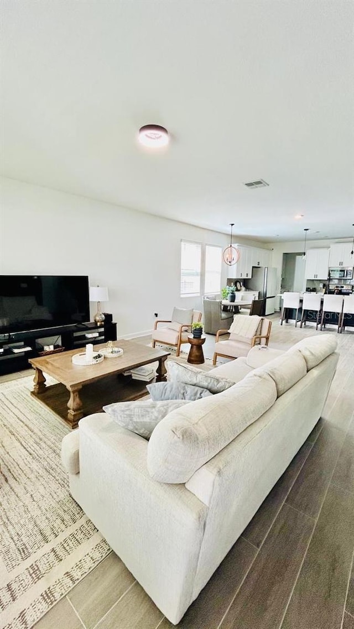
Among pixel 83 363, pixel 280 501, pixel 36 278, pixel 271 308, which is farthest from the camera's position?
pixel 271 308

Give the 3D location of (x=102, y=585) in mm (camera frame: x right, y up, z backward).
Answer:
(-348, -1258, -1205)

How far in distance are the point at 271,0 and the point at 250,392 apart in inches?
74.5

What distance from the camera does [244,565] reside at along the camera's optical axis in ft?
4.27

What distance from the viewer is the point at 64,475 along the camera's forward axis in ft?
6.08

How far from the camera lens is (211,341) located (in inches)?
222

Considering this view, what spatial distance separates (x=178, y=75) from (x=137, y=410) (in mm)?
2116

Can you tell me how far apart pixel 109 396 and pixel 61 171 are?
115 inches

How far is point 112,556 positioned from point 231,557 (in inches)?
24.1

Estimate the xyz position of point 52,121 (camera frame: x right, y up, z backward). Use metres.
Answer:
(-1.09, 1.69, -2.27)

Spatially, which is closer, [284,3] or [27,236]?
[284,3]

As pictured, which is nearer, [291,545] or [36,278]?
[291,545]

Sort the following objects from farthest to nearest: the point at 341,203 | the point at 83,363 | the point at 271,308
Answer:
the point at 271,308
the point at 341,203
the point at 83,363

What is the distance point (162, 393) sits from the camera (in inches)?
59.9

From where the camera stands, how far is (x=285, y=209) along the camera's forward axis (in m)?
5.02

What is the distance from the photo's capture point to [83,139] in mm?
2551

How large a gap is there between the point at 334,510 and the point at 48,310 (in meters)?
4.08

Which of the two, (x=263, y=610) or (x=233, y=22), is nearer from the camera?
(x=263, y=610)

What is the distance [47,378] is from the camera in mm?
3459

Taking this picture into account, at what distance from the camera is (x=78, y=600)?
3.75ft

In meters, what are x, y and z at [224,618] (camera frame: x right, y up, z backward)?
(0.20, -1.28, -1.09)

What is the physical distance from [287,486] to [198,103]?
2884 millimetres

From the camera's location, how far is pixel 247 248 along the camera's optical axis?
887 centimetres
